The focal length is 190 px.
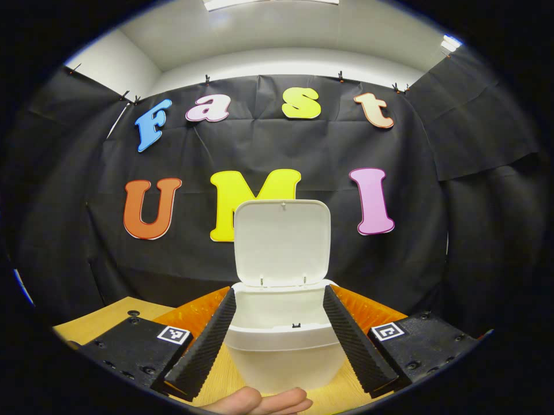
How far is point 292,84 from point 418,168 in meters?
0.74

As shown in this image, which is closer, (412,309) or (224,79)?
(412,309)

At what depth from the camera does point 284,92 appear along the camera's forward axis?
70.3cm

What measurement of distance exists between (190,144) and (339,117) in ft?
2.12

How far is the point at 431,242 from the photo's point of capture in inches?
22.17

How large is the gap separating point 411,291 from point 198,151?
3.700 ft

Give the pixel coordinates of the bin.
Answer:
(283,345)

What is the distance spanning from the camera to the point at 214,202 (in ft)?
2.06

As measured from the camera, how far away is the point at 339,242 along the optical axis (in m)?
0.61

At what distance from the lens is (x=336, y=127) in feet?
2.22

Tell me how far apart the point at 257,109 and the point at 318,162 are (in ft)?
1.26

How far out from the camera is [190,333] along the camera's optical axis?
0.07 meters

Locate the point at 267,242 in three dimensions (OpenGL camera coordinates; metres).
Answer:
(-0.016, -0.067, -0.306)

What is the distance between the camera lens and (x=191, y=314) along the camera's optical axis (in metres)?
0.09

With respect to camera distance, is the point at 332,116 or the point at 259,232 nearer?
the point at 259,232

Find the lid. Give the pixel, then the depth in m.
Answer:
(283, 241), 0.307 m

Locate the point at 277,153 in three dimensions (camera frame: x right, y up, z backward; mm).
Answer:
(3, 230, -666)

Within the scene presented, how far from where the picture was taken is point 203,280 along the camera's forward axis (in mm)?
557
